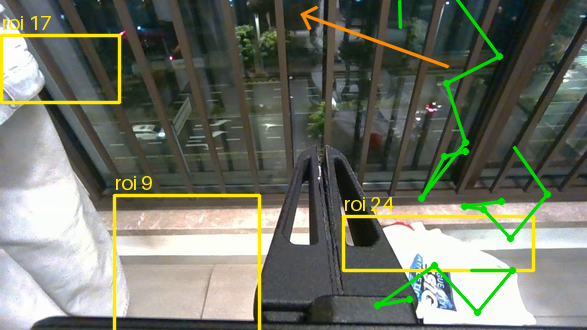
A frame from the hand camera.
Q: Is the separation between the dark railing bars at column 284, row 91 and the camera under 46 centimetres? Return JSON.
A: {"value": false}
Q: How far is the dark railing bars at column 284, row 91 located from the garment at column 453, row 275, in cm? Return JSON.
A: {"value_cm": 73.4}
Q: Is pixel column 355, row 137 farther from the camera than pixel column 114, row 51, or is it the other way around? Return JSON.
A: {"value": "pixel column 355, row 137"}
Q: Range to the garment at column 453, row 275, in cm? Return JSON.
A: {"value_cm": 87.7}
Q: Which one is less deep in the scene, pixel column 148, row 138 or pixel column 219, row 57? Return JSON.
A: {"value": "pixel column 219, row 57"}
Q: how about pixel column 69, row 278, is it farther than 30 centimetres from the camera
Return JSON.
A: {"value": true}
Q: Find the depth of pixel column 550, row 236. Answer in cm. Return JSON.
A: {"value_cm": 118.2}
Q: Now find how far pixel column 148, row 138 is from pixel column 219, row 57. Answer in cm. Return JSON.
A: {"value_cm": 40.6}
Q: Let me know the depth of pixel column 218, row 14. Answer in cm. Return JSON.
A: {"value_cm": 73.9}
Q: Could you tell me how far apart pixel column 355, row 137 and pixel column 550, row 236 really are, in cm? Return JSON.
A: {"value_cm": 92.2}
